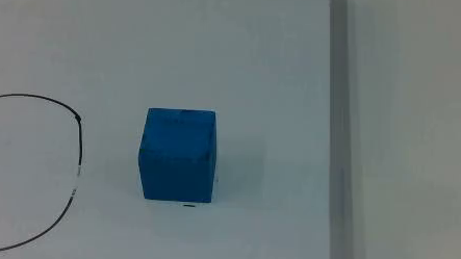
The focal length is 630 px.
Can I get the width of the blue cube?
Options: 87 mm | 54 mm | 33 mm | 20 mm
54 mm
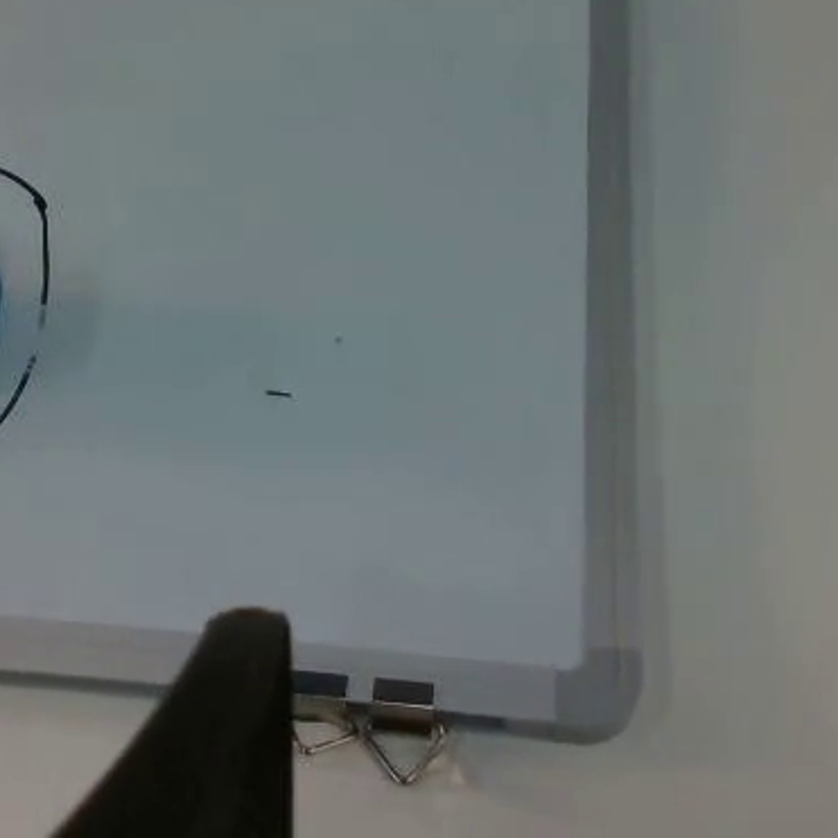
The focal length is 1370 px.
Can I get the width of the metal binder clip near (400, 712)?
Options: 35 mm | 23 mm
23 mm
